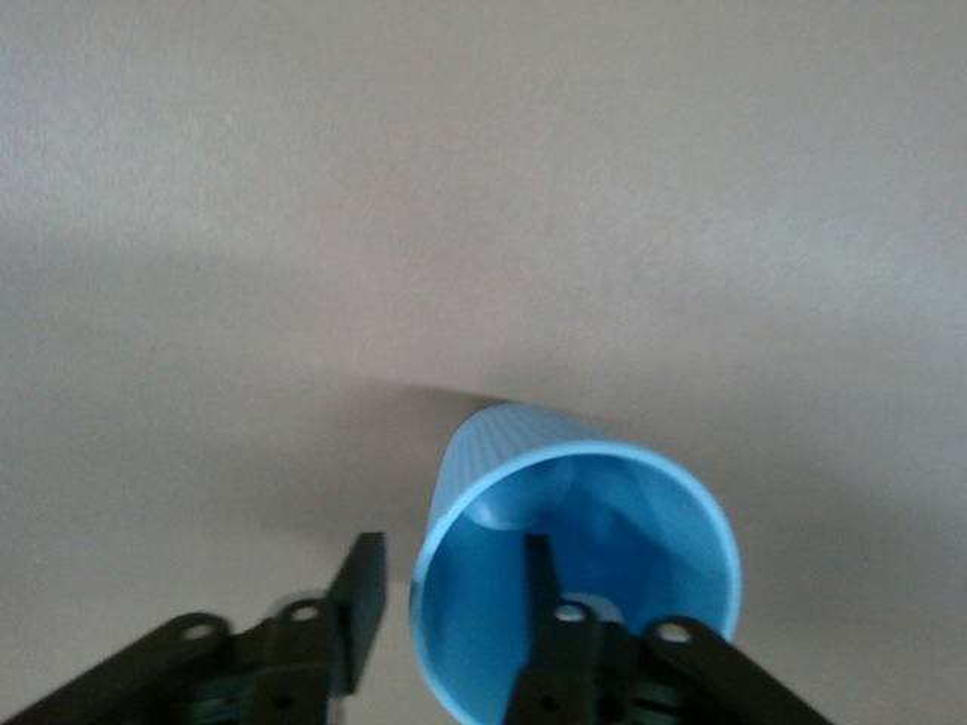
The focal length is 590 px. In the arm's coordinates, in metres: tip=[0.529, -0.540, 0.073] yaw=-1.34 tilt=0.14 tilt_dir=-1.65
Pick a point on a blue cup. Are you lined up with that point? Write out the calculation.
Blue cup: pixel (642, 542)
Where the gripper would land: (449, 576)
Gap right in the image ≈ 0.059 m
Gap up in the image ≈ 0.007 m
Image right, in the arm's axes = (cos(yaw), sin(yaw)) = (cos(-1.34), sin(-1.34)) = (0.229, -0.973)
Image up, in the arm's axes = (-sin(yaw), cos(yaw)) = (0.973, 0.229)
Move = gap right · image right + gap up · image up = 0.059 · (0.229, -0.973) + 0.007 · (0.973, 0.229) = (0.020, -0.056) m
Goal = tip + move = (0.529, -0.540) + (0.020, -0.056) = (0.549, -0.596) m
Distance to move = √(0.020² + (-0.056)²) = 0.059 m
Lined up (within 0.02 m)? 0.059 ≥ 0.02, so no
